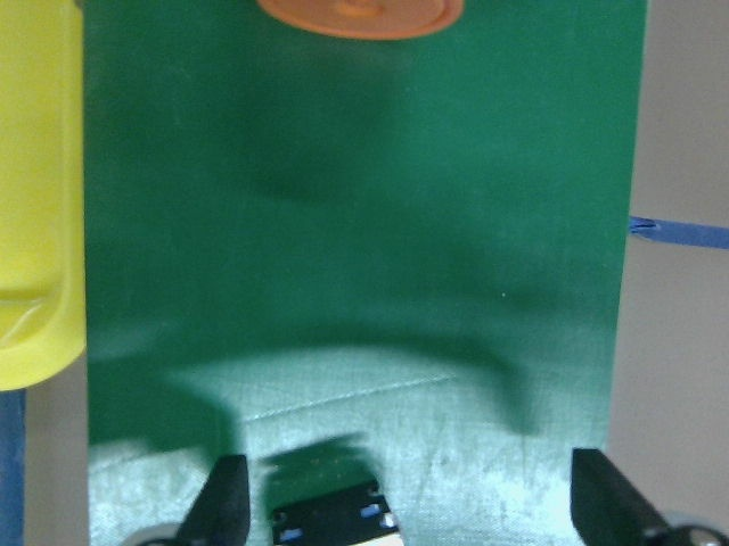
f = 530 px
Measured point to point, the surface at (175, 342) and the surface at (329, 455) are 0.05 m apart.
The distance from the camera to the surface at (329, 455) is 0.15 m.
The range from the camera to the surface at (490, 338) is 0.15 m.
